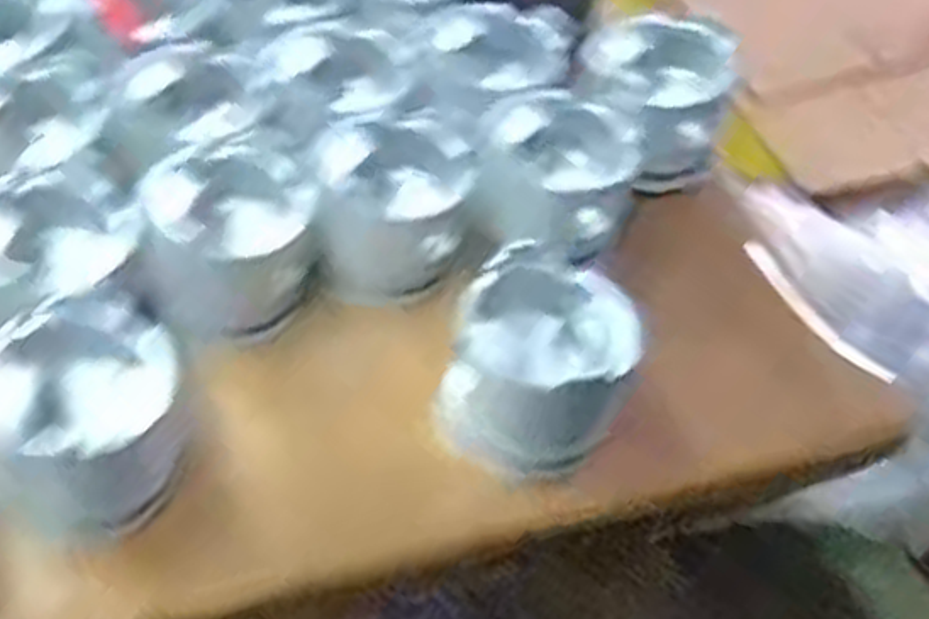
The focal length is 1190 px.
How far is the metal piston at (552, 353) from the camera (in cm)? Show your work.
Opposite edges: (545, 255), (545, 479)
Real size ≈ 11.8 cm
Apparent size = 479 − 255 = 224 px
Depth = focal length × real size / apparent size = 1190 × 11.8 / 224 = 62.7 cm
